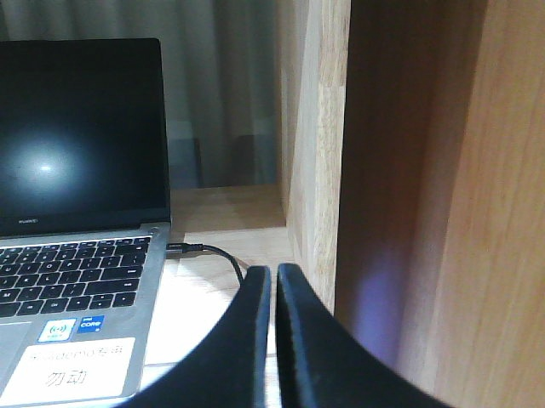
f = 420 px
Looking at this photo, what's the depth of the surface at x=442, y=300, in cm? ~38.0 centimeters
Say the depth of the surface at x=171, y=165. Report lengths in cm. ~60.8 centimeters
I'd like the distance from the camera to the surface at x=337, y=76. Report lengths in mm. ~256 millimeters
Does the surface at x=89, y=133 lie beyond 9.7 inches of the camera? yes
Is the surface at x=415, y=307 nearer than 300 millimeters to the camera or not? no
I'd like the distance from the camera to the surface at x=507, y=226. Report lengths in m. ~0.284 meters
